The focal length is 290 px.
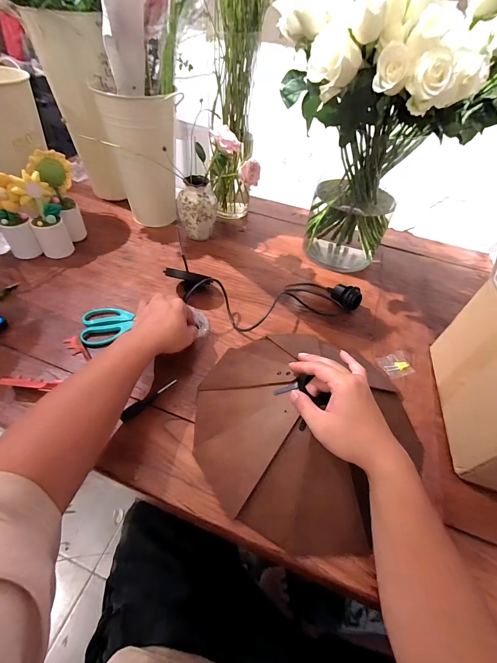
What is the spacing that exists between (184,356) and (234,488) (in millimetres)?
242

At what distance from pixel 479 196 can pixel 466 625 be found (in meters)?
1.348

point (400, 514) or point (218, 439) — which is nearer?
point (400, 514)

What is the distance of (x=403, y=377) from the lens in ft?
1.737

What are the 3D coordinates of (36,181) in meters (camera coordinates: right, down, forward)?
(-0.429, -0.302, 0.589)

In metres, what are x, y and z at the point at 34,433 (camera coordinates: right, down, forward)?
(-0.203, 0.097, 0.276)

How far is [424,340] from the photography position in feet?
1.932

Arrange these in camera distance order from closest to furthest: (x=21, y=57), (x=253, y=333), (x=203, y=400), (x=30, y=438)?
(x=30, y=438) < (x=203, y=400) < (x=253, y=333) < (x=21, y=57)

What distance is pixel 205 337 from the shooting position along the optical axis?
55.4 centimetres

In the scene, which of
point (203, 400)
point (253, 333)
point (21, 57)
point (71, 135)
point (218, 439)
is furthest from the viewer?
point (21, 57)

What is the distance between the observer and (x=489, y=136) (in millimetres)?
1036

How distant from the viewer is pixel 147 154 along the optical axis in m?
0.644

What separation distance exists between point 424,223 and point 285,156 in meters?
0.658

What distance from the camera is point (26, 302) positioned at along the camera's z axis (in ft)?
1.891

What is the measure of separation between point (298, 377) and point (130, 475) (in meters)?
0.262

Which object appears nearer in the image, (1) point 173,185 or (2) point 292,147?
(1) point 173,185

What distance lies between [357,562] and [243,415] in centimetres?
21.5

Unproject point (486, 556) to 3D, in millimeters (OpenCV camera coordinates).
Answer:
(296, 279, 362)

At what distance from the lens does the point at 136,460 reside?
1.332ft

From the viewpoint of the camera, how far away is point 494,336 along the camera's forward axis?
0.407 metres

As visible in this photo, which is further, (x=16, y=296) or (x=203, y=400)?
(x=16, y=296)

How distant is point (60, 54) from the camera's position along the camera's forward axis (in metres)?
0.600

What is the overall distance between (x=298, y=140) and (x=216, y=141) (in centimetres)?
74.2
